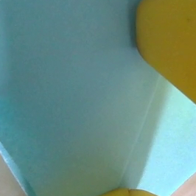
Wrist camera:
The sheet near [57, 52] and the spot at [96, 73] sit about 12 millimetres from each other.
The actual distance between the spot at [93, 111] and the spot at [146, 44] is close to 22 millimetres.
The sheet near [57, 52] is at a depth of 66 millimetres.
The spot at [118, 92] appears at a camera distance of 79 millimetres.
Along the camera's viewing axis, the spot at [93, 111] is 76 millimetres out.
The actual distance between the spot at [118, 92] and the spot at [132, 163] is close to 25 millimetres.
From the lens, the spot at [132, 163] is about 90 millimetres away.
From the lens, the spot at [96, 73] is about 74 millimetres away.
